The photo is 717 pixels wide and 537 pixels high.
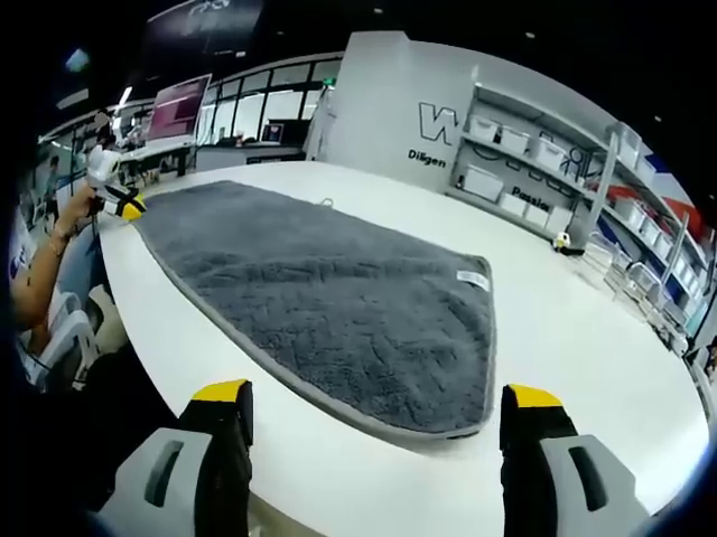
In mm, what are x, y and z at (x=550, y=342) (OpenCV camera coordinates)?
(233, 83, 240)

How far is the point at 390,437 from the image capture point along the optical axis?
0.407ft

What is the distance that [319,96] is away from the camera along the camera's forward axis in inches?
86.70

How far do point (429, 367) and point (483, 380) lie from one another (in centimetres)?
5.0

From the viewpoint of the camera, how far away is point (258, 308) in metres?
0.188

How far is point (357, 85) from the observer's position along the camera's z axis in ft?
7.215

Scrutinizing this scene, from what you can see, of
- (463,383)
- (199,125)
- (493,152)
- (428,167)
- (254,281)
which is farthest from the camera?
(199,125)

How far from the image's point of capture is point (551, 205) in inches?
81.57

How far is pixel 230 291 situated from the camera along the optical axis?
19.5 centimetres

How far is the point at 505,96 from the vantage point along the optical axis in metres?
1.425

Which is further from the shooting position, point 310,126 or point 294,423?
point 310,126

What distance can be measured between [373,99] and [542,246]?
2.641 m

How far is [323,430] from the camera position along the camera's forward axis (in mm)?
120

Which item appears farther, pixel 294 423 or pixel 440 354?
pixel 440 354

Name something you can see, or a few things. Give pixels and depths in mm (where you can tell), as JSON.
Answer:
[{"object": "monitor", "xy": [179, 113]}, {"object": "towel", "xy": [337, 302], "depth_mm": 220}, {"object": "small white label", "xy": [473, 280], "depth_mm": 314}]

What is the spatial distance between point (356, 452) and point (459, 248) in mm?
406

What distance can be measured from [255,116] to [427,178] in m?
3.781

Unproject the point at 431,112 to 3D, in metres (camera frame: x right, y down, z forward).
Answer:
(0.688, -1.950, 2.203)
